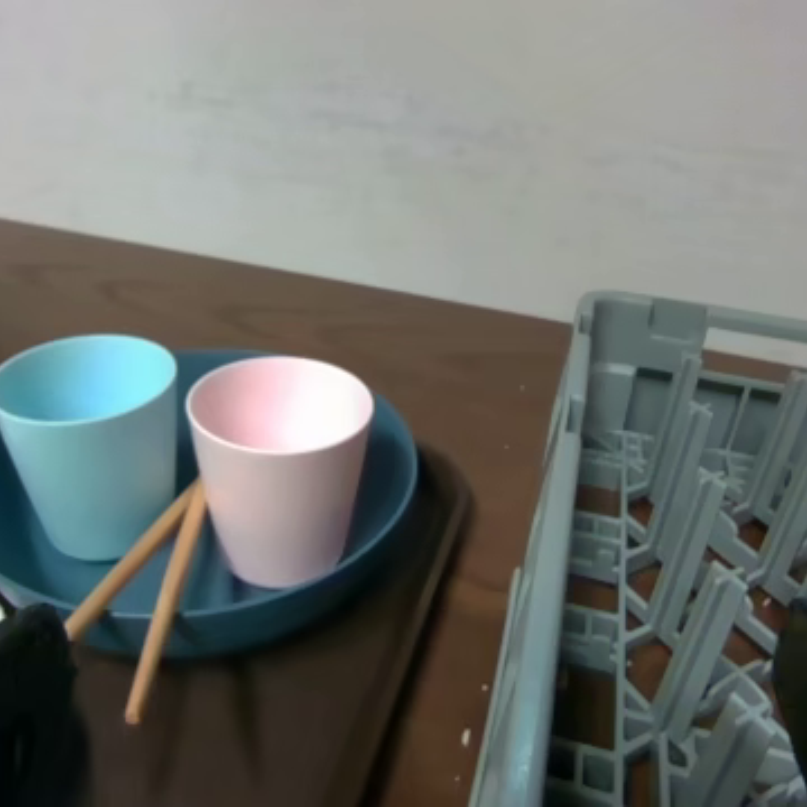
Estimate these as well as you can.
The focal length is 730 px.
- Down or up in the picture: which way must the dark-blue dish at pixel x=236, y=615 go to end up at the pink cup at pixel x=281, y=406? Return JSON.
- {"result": "up"}
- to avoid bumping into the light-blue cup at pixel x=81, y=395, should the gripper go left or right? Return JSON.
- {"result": "right"}
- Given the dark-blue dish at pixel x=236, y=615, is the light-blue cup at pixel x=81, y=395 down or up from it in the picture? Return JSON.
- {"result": "up"}
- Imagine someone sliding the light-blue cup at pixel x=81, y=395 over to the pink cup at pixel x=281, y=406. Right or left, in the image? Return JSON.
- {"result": "right"}
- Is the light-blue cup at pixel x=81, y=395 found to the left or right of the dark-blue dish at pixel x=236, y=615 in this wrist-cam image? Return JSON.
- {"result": "left"}
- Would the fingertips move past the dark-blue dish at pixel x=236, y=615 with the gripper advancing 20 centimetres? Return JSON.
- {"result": true}
